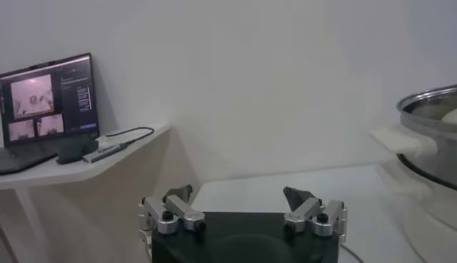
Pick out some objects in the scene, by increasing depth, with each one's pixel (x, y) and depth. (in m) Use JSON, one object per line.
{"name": "white electric pot", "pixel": [430, 115], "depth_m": 0.376}
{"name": "black computer mouse", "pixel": [72, 150], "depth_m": 0.472}
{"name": "black laptop", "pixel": [43, 106], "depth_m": 0.755}

